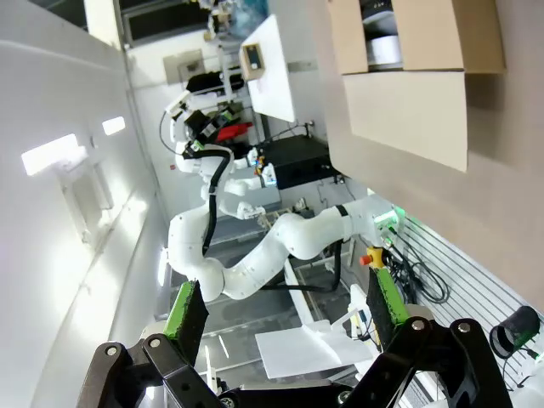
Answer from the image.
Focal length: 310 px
**Is the surface at (302,108) less than 6.6 metres away from where the picture was taken?**
yes

**Is the surface at (323,337) less than 0.73 metres away from where the picture was taken?**
no

**Is the surface at (143,239) less than 2 metres away from where the picture was taken?**
no

**Is the surface at (299,200) less than 8 metres away from where the picture was taken?**
yes

